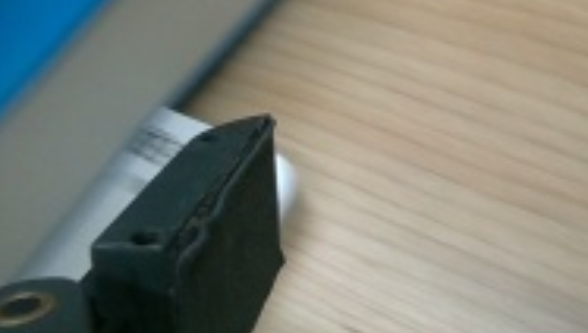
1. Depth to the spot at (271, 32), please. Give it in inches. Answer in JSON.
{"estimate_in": 7.3}
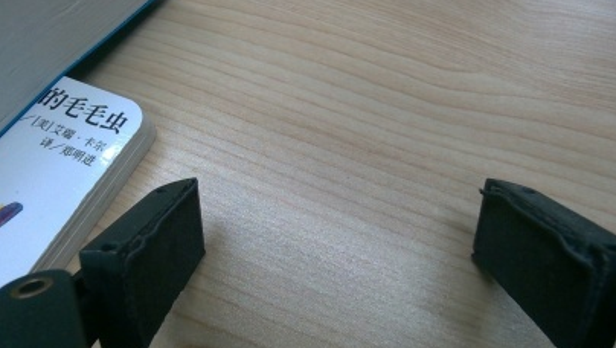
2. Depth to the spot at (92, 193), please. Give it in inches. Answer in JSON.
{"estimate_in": 3.9}
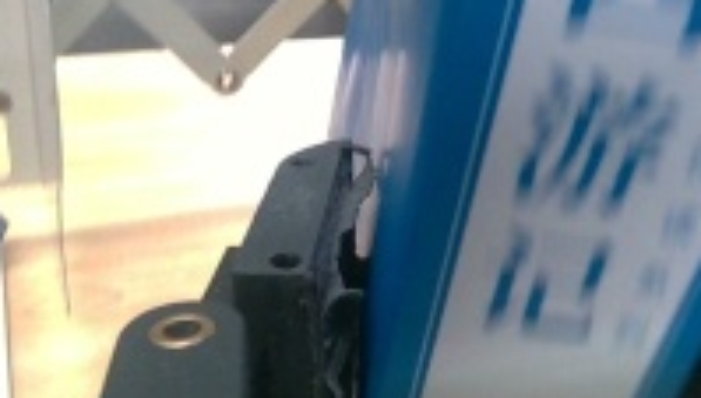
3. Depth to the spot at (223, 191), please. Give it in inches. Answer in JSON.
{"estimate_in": 13.2}
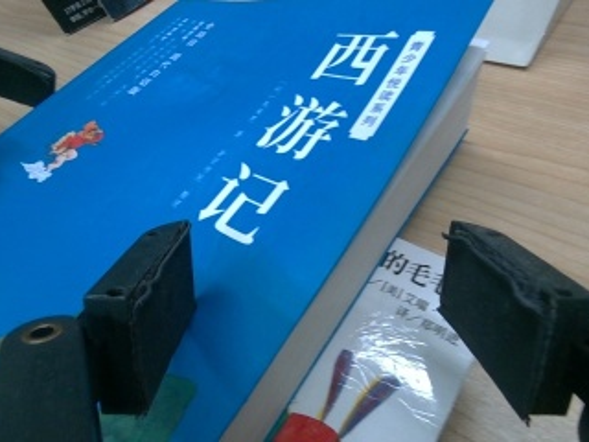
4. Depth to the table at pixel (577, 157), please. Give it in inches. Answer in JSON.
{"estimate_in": 6.3}
